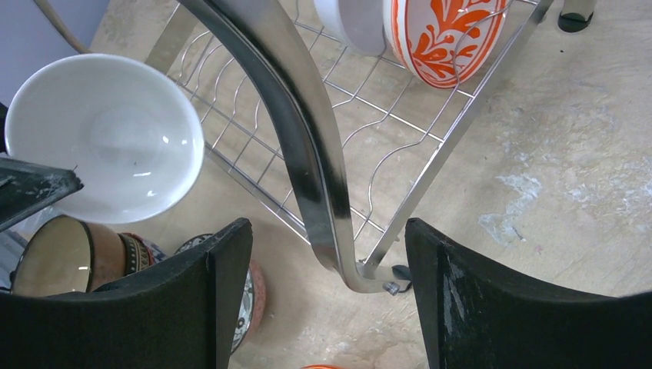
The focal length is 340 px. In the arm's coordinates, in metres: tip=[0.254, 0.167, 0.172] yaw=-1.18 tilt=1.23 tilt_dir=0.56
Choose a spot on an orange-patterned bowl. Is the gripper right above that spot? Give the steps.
Orange-patterned bowl: pixel (427, 23)
Where the gripper would land: (414, 256)
Offset right in the image ≈ 0.043 m
Offset up in the image ≈ 0.151 m
Image right, in the arm's axes = (cos(yaw), sin(yaw)) = (cos(-1.18), sin(-1.18)) = (0.381, -0.925)
Image up, in the arm's axes = (-sin(yaw), cos(yaw)) = (0.925, 0.381)
Move = offset right × image right + offset up × image up = 0.043 × (0.381, -0.925) + 0.151 × (0.925, 0.381) = (0.156, 0.018) m
Goal = tip + move = (0.254, 0.167) + (0.156, 0.018) = (0.410, 0.185) m
Distance to move = √(0.156² + 0.018²) = 0.157 m
Lined up (within 0.02 m)? 0.157 ≥ 0.02, so no
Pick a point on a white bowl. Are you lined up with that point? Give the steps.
White bowl: pixel (102, 119)
Where the gripper would land: (414, 256)
Offset right in the image ≈ -0.176 m
Offset up in the image ≈ 0.089 m
Image right, in the arm's axes = (cos(yaw), sin(yaw)) = (cos(-1.18), sin(-1.18)) = (0.381, -0.925)
Image up, in the arm's axes = (-sin(yaw), cos(yaw)) = (0.925, 0.381)
Move = offset right × image right + offset up × image up = -0.176 × (0.381, -0.925) + 0.089 × (0.925, 0.381) = (0.015, 0.197) m
Goal = tip + move = (0.254, 0.167) + (0.015, 0.197) = (0.269, 0.364) m
Distance to move = √(0.015² + 0.197²) = 0.198 m
Lined up (within 0.02 m)? 0.198 ≥ 0.02, so no
